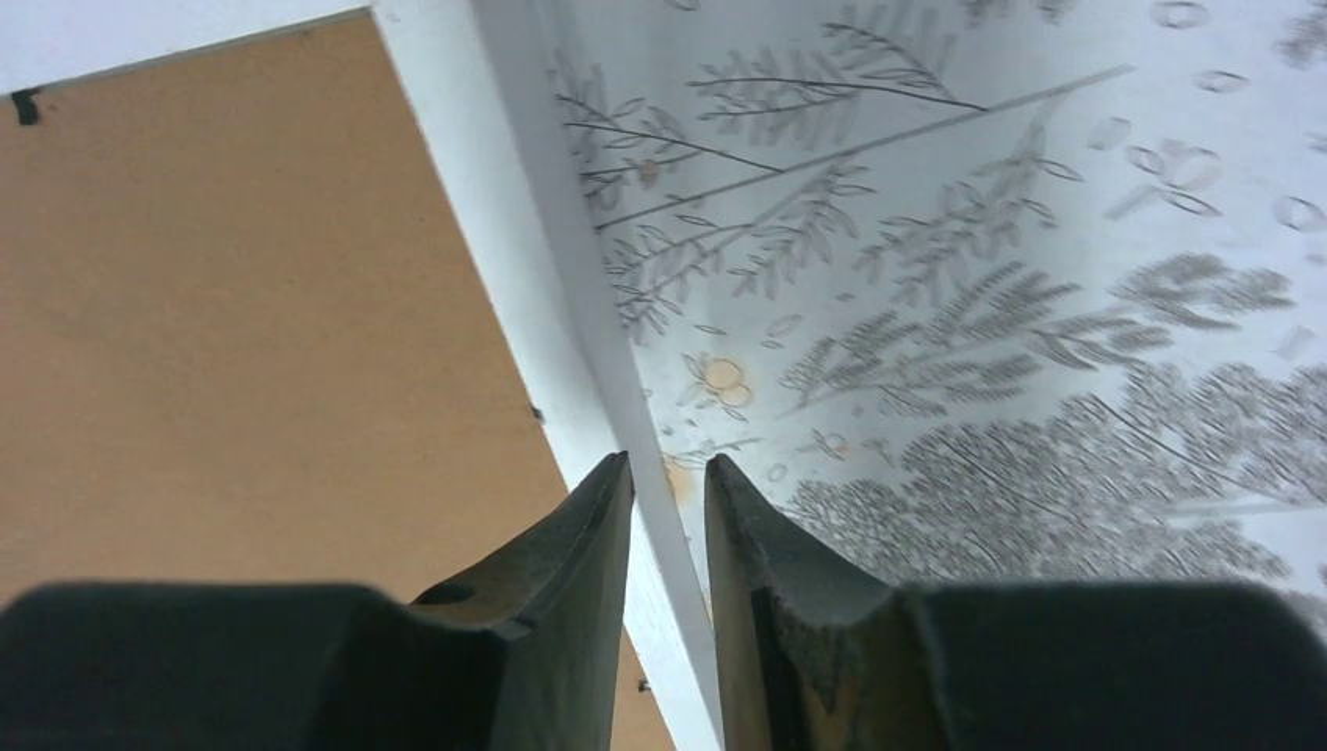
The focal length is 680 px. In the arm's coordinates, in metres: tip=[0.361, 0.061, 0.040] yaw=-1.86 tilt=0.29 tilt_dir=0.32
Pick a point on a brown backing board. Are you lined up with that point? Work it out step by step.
Brown backing board: pixel (269, 429)
Where the gripper would land: (690, 371)
Offset right in the picture ≈ -0.120 m
Offset up in the picture ≈ -0.021 m
Picture right, in the arm's axes = (cos(yaw), sin(yaw)) = (cos(-1.86), sin(-1.86)) = (-0.285, -0.958)
Picture up, in the arm's axes = (-sin(yaw), cos(yaw)) = (0.958, -0.285)
Move = offset right * picture right + offset up * picture up = -0.120 * (-0.285, -0.958) + (-0.021) * (0.958, -0.285) = (0.014, 0.121) m
Target = tip + move = (0.361, 0.061) + (0.014, 0.121) = (0.375, 0.182) m
Length of the move = sqrt(0.014^2 + 0.121^2) = 0.122 m
Lined up (within 0.02 m)? 0.122 >= 0.02, so no
